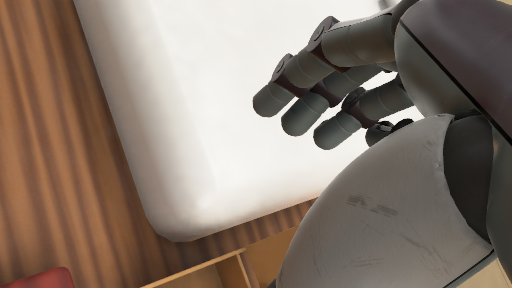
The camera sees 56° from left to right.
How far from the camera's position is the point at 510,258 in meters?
0.069

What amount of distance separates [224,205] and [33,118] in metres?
0.157

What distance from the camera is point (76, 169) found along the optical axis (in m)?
0.364

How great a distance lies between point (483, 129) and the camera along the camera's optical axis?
80 mm

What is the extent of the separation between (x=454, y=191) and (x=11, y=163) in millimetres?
332

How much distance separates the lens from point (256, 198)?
14.50 inches

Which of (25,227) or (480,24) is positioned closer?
(480,24)

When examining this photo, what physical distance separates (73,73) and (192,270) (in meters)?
0.188

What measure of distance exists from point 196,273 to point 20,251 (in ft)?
0.423

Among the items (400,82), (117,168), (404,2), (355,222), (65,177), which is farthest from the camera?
(117,168)

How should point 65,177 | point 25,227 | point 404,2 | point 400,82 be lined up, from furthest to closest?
point 65,177, point 25,227, point 400,82, point 404,2

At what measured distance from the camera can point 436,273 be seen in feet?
0.273

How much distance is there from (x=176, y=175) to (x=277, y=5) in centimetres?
20.5

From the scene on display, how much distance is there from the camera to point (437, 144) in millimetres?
81

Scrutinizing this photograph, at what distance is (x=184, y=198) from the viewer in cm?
34.1

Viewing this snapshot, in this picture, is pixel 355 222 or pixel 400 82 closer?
pixel 355 222

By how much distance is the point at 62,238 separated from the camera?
340mm

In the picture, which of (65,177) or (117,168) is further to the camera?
(117,168)

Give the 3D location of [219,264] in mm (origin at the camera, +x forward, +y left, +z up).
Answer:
(388, 29, -97)

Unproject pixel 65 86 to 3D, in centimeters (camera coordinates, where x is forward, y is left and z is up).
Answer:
(38.4, 15.2, 4.6)

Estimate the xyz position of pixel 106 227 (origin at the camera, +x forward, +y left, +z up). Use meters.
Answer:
(0.360, 0.111, -0.062)

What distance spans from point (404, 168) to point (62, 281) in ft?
0.872

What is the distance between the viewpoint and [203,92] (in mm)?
368
